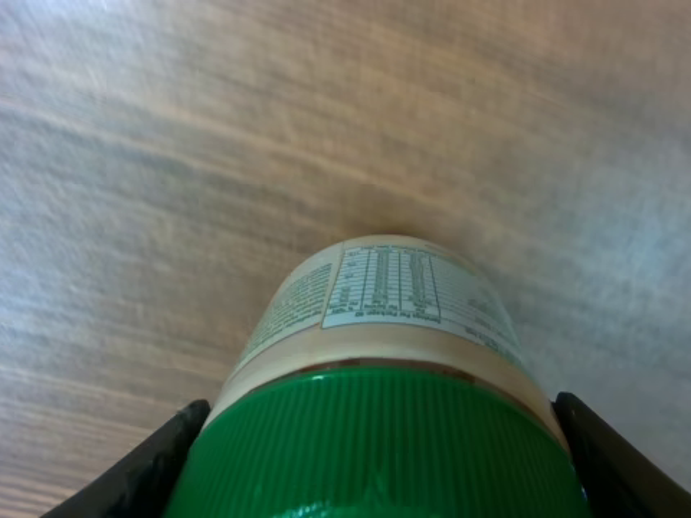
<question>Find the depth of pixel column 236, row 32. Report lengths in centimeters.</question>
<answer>12.3 cm</answer>
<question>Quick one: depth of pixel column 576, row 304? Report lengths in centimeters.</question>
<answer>14.8 cm</answer>
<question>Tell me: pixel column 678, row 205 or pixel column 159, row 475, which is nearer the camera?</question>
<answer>Pixel column 159, row 475</answer>
